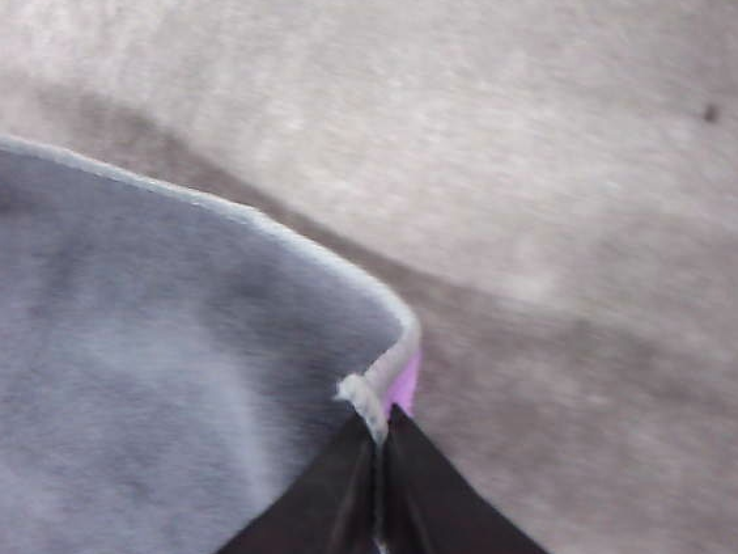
Checking: how far is the spot at pixel (x=606, y=521) from the spot at pixel (x=649, y=286) (inches)?
About 2.1 inches.
Can you tell how far the spot at pixel (x=292, y=457) is from the camera (inches)?
About 6.6 inches.
Estimate the distance from the camera to the spot at pixel (x=649, y=286). I need it in inches.
About 5.2 inches.
What's the as-the-crow-flies distance from the spot at pixel (x=255, y=294) to the spot at pixel (x=292, y=457) (inches)?
About 2.0 inches.
What's the camera's distance to the spot at pixel (x=255, y=294) (inches)?
About 7.2 inches.
ok so the spot at pixel (x=275, y=552) and the spot at pixel (x=606, y=521), which one is further away from the camera in this shot
The spot at pixel (x=606, y=521).
